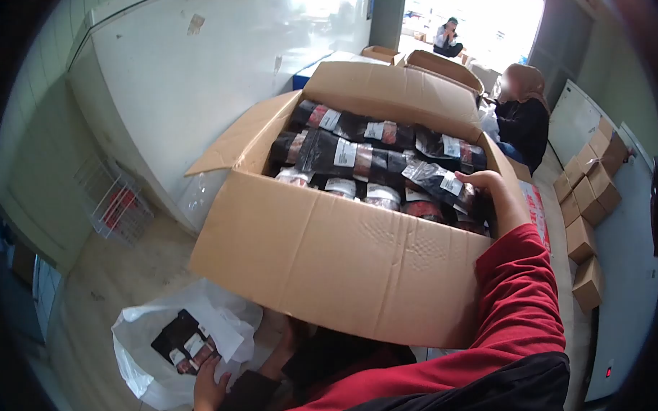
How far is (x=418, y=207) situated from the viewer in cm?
47.6

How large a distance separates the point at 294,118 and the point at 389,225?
44.4cm

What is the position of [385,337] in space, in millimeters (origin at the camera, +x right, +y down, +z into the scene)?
(83, 193, 274)

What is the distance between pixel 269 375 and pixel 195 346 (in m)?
0.25

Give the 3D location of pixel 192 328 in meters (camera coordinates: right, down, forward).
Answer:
(-0.435, 0.388, 0.524)

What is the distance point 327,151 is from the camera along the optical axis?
0.55 metres

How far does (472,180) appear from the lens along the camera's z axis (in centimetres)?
42.6

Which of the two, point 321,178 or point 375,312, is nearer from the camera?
point 375,312

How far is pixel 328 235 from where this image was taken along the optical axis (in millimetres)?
342

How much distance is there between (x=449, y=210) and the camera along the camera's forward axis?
1.568 ft

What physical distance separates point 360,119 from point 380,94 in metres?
0.11

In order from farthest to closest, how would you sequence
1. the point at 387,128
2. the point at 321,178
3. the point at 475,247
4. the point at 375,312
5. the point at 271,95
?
the point at 271,95
the point at 387,128
the point at 321,178
the point at 475,247
the point at 375,312

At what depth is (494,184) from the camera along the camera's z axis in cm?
34.9

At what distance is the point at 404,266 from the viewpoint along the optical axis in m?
0.32

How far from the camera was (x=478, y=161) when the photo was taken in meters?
0.53

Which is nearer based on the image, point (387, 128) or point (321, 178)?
point (321, 178)

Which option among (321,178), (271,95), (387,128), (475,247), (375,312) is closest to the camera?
(375,312)

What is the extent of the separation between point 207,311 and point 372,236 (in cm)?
31.7

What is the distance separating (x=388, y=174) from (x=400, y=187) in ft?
0.14

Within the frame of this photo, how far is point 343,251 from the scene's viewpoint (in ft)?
1.08

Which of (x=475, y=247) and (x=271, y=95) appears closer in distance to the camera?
(x=475, y=247)

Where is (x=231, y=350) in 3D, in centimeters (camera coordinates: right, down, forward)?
(-16.5, 24.3, 28.6)

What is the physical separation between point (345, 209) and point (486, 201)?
0.38 meters
